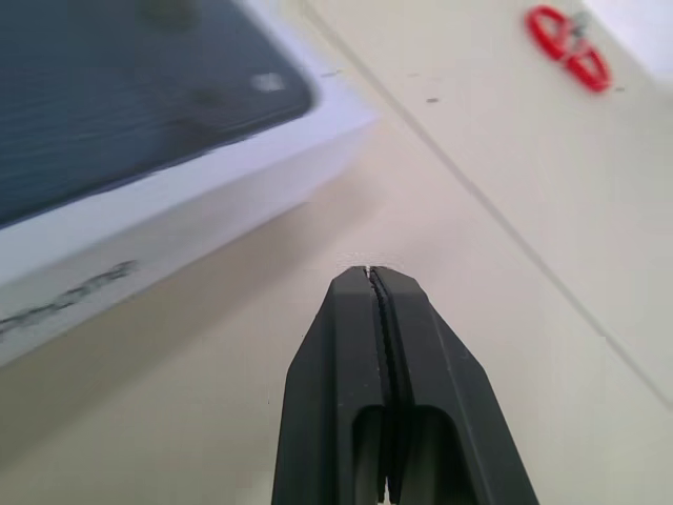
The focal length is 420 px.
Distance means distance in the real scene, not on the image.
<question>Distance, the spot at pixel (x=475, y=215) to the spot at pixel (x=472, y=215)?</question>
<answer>0.003 m</answer>
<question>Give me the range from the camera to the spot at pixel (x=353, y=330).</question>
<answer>0.069 m</answer>
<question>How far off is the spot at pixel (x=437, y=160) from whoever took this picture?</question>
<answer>0.232 m</answer>
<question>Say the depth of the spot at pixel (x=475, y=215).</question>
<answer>0.225 m</answer>
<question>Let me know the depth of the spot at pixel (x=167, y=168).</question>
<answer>0.097 m</answer>
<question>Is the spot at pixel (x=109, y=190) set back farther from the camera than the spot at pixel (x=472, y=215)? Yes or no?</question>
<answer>no</answer>
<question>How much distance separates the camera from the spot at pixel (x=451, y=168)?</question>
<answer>0.235 m</answer>
